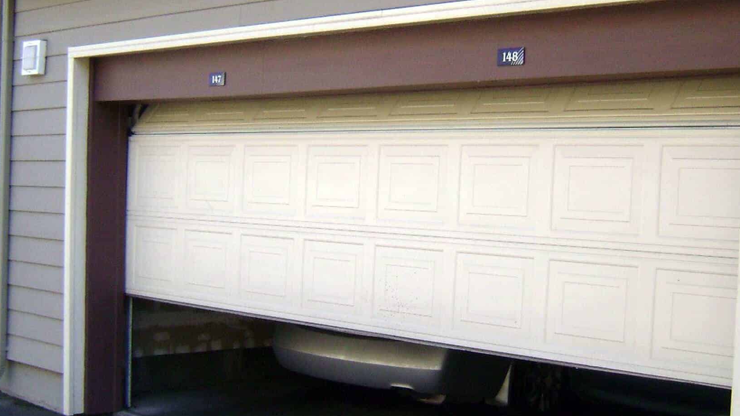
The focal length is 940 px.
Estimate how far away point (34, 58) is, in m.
7.488
